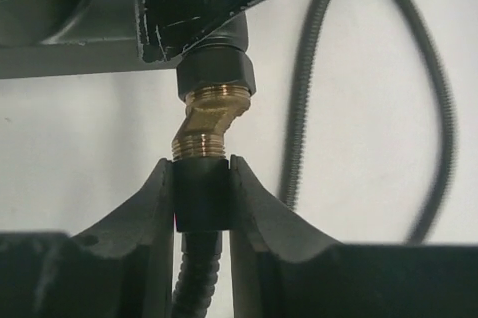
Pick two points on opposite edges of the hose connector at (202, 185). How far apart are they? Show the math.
Real span: about 2.5 cm
Edge pixels: (201, 158), (204, 231)
Apparent span = sqrt((204 - 201)^2 + (231 - 158)^2) = 73 px
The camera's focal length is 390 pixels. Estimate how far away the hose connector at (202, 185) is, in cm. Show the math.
Distance = focal length * real span / apparent span = 390 * 2.5 / 73 = 13.4 cm
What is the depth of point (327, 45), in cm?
34.1
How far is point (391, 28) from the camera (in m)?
0.385
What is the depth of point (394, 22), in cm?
38.8
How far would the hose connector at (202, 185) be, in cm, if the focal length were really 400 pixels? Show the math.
Distance = focal length * real span / apparent span = 400 * 2.5 / 73 = 13.7 cm
